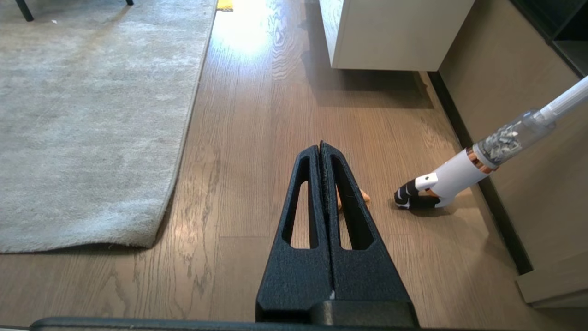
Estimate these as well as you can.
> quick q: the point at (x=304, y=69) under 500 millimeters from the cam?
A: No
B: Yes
A
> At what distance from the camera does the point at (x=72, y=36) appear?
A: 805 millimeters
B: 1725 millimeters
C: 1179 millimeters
C
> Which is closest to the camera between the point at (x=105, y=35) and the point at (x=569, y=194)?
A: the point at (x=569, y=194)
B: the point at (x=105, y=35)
A
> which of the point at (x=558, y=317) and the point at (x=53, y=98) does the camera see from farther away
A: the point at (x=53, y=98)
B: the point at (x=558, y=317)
A
